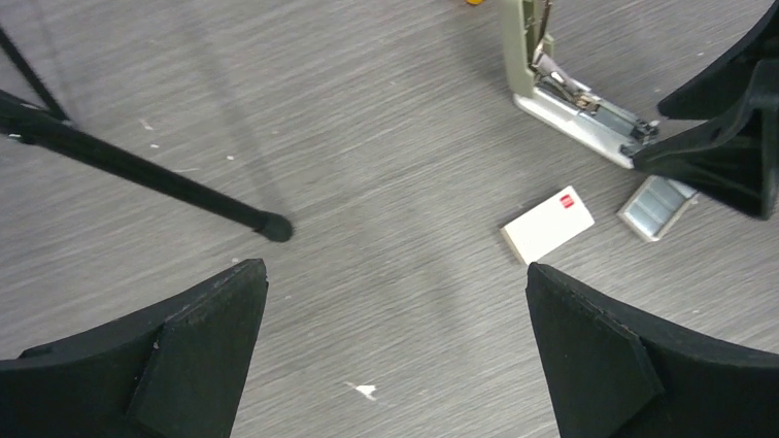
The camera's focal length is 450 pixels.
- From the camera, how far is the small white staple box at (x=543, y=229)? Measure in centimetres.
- ~30.0 centimetres
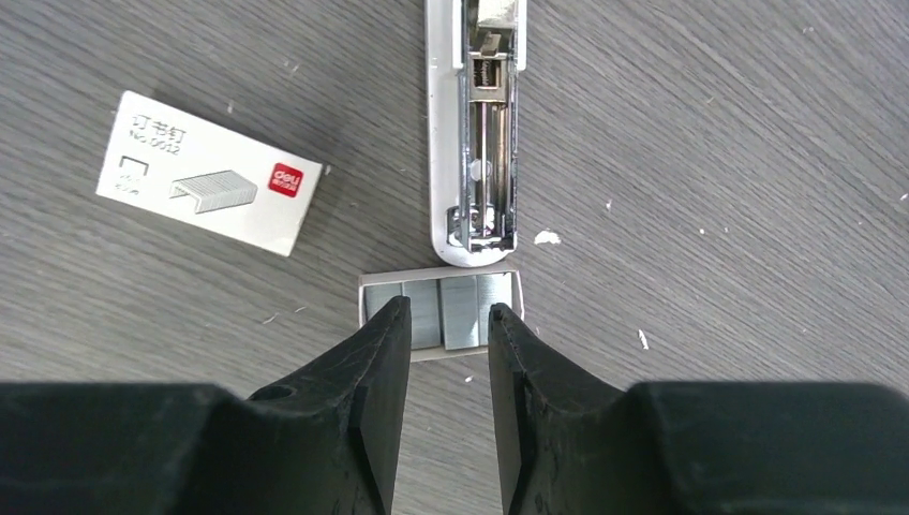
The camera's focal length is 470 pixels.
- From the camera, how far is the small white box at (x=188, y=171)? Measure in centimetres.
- ~13.2 centimetres
